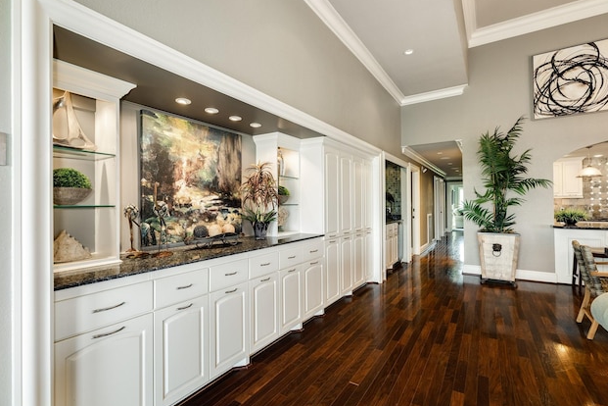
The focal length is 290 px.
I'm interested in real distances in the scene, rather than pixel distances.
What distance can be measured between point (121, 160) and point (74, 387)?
149 centimetres

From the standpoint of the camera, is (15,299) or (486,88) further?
(486,88)

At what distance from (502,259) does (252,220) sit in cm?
436

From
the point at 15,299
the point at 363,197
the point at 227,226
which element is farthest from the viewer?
the point at 363,197

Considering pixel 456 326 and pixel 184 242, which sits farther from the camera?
pixel 456 326

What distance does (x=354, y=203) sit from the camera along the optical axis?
433 cm

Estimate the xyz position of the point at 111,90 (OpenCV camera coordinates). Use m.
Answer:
(-1.26, -0.73, 1.88)

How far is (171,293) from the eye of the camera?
1.80m

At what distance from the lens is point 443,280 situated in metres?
5.00

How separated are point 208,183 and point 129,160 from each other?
71cm

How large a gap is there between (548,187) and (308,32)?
4752 mm

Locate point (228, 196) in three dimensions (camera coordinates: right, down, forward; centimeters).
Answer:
(-79, -7, 300)

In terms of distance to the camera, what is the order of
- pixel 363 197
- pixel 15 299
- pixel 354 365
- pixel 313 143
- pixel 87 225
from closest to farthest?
pixel 15 299, pixel 87 225, pixel 354 365, pixel 313 143, pixel 363 197

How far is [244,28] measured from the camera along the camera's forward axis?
2.32 meters

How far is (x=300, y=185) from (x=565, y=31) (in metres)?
5.24

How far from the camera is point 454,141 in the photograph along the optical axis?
5.81 metres

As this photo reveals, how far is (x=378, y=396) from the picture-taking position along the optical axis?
79.0 inches

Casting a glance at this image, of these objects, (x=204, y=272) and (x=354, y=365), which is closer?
(x=204, y=272)

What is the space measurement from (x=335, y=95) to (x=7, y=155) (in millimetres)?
3245

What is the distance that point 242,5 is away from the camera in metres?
2.29

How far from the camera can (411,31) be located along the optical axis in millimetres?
3806

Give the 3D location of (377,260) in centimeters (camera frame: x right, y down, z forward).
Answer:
(125, 98, 492)

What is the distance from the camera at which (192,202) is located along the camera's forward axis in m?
2.65
